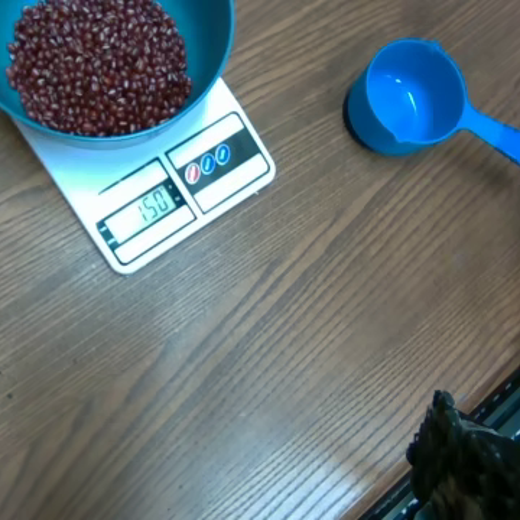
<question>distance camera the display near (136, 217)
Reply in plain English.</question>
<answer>The scene depth at the display near (136, 217) is 35.3 cm.</answer>
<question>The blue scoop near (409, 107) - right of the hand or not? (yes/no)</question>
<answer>Yes</answer>
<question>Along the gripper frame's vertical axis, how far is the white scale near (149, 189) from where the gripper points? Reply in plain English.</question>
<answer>In the end effector's frame, the vertical correction needed to align with the white scale near (149, 189) is 3.6 cm down.</answer>
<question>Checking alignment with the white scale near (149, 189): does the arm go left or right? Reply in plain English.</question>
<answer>Relative to my fingers, the white scale near (149, 189) is on my left.</answer>
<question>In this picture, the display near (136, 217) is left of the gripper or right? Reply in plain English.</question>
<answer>The display near (136, 217) is positioned to the gripper's left.</answer>
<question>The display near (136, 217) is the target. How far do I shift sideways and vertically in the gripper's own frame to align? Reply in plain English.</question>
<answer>The in-plane displacement from the gripper axis to the display near (136, 217) amounts to 5.0 cm left and 5.4 cm down.</answer>
